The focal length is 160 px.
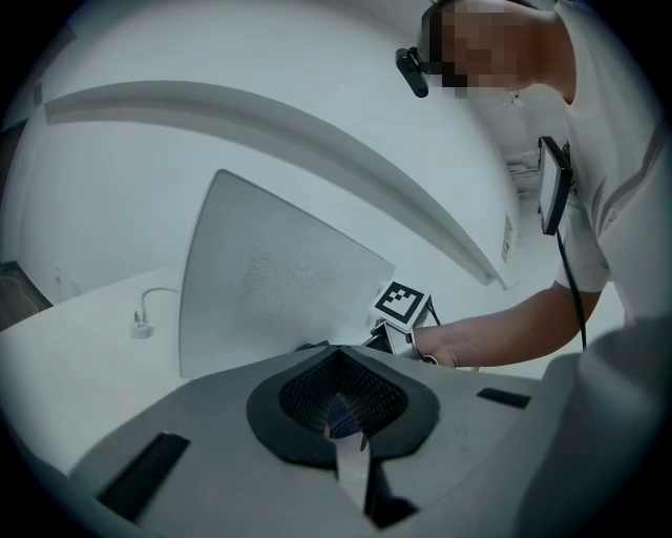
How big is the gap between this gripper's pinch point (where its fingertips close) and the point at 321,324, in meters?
0.180

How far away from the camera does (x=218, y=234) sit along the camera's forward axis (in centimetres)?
13.0

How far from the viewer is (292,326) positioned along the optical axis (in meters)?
0.231

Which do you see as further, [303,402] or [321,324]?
[321,324]

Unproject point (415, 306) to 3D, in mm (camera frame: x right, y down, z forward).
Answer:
(100, 48, 186)

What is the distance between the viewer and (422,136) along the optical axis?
2.188 feet

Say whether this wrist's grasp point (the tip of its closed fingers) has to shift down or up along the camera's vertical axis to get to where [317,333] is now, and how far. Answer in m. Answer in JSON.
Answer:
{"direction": "down", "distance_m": 0.066}

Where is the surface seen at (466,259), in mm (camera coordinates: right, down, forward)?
(1208, -91, 1227)

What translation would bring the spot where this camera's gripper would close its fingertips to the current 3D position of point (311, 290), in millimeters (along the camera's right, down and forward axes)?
(-47, -20, 130)

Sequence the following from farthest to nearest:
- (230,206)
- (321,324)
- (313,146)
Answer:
(313,146) → (321,324) → (230,206)

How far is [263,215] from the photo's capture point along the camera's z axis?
157 mm

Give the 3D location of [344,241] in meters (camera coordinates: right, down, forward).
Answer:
(0.014, -0.047, 0.263)

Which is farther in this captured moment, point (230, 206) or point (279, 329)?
point (279, 329)

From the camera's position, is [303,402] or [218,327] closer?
[303,402]

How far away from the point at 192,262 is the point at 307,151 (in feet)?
2.446

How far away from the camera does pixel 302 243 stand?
0.206 m

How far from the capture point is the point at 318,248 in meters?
0.227

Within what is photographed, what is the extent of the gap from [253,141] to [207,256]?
2.403 feet

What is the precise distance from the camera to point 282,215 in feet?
0.571

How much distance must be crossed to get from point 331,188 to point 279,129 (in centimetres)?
37.8

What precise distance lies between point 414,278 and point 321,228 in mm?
933

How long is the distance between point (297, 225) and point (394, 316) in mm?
167

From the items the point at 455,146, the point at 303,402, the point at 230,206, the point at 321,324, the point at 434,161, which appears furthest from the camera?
the point at 455,146

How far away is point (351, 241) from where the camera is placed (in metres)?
0.276

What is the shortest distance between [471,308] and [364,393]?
2.065m

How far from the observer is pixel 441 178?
755mm

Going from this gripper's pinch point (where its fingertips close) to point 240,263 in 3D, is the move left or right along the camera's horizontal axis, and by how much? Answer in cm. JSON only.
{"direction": "left", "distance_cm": 11.0}
